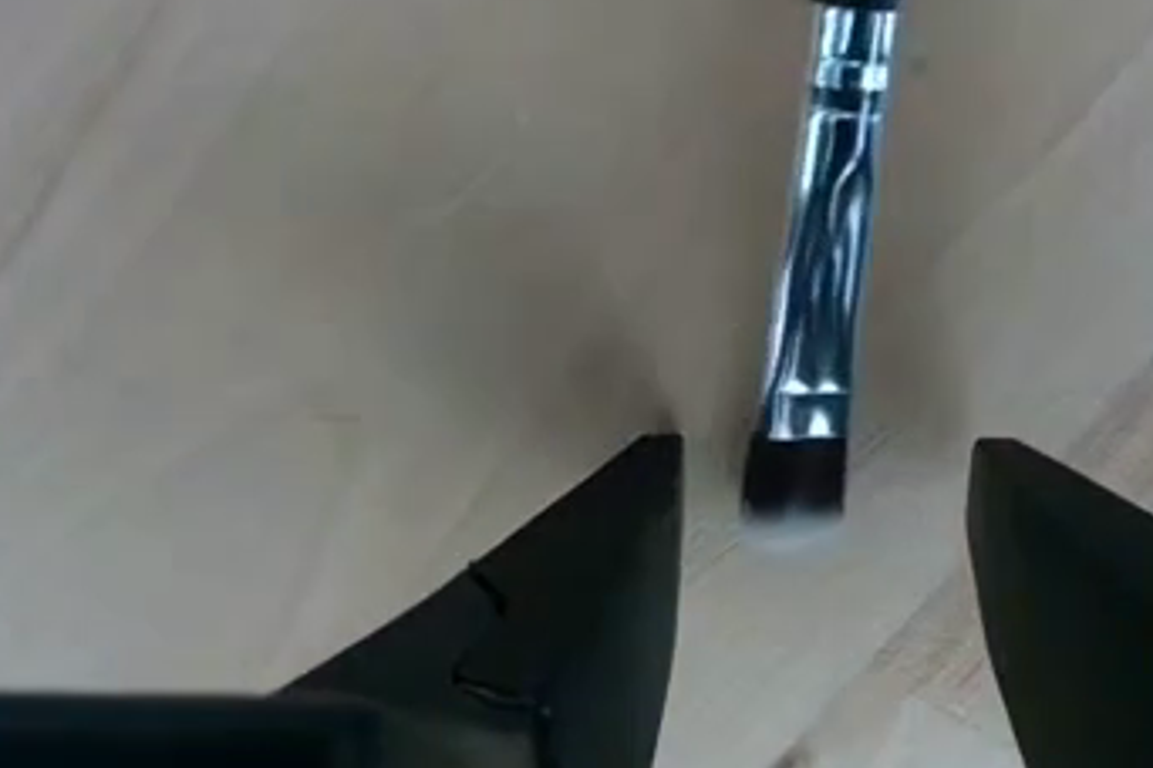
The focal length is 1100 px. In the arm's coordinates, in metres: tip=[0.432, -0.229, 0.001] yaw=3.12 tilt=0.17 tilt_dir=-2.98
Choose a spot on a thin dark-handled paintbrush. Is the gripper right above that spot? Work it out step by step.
Thin dark-handled paintbrush: at (817, 254)
Spot straight below the gripper: (822, 483)
Error right in the picture ~ -0.002 m
Error up in the picture ~ 0.024 m
Picture right, in the arm's axes = (cos(yaw), sin(yaw)) = (cos(3.12), sin(3.12)) = (-1.000, 0.022)
Picture up, in the arm's axes = (-sin(yaw), cos(yaw)) = (-0.022, -1.000)
Move = error right * picture right + error up * picture up = -0.002 * (-1.000, 0.022) + 0.024 * (-0.022, -1.000) = (0.001, -0.024) m
Target = tip + move = (0.432, -0.229) + (0.001, -0.024) = (0.433, -0.253) m
Distance to move = sqrt(0.001**2 + (-0.024)**2) = 0.024 m
Lined up (within 0.02 m)? 0.024 >= 0.02, so no
